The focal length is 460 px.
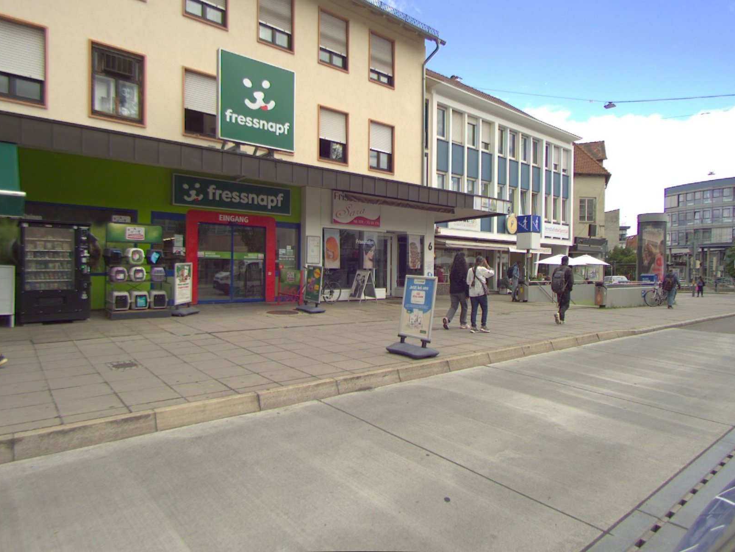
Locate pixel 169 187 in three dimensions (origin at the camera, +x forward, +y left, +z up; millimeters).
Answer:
(11592, 5060, 2160)

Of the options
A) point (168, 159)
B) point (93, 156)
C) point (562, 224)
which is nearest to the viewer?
point (168, 159)

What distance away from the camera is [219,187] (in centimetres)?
1223

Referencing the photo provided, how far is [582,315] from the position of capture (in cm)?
1338

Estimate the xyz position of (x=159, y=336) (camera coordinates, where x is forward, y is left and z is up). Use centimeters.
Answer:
(771, 352, -98)

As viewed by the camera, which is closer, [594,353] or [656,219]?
[594,353]

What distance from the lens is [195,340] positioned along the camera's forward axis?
7.44m

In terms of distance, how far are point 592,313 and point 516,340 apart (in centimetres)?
716

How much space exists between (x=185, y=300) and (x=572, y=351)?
8345 mm

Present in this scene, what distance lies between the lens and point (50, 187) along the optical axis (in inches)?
394

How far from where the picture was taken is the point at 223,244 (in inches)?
742

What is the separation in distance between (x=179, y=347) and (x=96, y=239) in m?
5.50

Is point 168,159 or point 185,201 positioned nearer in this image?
point 168,159

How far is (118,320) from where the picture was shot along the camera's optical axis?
929 centimetres

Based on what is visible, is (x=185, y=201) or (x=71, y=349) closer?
(x=71, y=349)

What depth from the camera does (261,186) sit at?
42.8 ft

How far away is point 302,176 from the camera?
11.7 metres

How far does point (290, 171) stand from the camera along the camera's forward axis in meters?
11.4

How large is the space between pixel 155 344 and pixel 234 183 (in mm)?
6437

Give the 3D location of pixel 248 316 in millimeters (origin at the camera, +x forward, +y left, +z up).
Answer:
(10503, 2738, -900)

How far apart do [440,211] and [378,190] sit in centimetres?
601

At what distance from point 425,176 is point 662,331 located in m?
9.44

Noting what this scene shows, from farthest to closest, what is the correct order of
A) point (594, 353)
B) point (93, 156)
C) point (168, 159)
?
point (93, 156)
point (168, 159)
point (594, 353)
